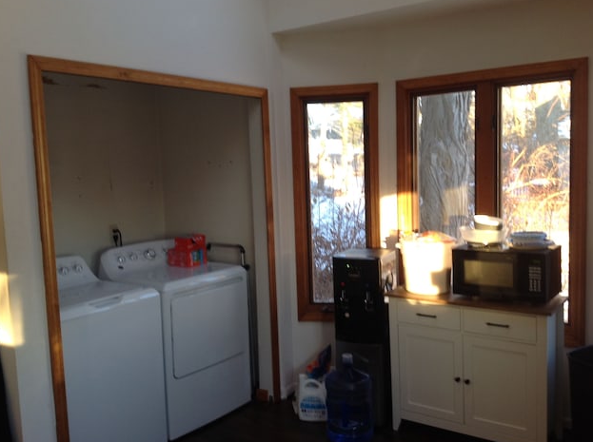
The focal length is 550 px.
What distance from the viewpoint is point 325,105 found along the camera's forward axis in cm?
375

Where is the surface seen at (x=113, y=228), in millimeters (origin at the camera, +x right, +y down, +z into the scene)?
(-1315, 55, 3942)

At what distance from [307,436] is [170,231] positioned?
6.24 ft

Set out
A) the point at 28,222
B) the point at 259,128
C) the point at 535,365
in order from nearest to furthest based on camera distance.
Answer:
the point at 28,222
the point at 535,365
the point at 259,128

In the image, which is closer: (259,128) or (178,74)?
(178,74)

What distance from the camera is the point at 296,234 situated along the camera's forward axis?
12.4 ft

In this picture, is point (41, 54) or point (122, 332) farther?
point (122, 332)

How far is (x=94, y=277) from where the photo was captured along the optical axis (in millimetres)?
3514

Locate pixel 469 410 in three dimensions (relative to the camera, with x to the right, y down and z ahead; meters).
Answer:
(0.96, 1.05, 3.01)

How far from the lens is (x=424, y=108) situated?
3530 mm

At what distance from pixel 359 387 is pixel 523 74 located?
2.04m

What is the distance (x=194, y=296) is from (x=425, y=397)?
1.50m

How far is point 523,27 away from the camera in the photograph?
10.2ft

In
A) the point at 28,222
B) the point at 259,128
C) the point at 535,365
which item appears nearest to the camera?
the point at 28,222

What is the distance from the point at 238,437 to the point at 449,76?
8.35ft

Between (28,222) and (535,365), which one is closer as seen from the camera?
(28,222)

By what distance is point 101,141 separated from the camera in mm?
3877

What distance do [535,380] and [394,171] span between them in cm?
151

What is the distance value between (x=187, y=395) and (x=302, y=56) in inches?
90.8

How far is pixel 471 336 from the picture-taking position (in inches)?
117

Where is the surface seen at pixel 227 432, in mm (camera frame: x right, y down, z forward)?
(-424, 1307, 3385)

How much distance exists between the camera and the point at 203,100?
4000 millimetres

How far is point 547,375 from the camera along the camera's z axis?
2.77 meters
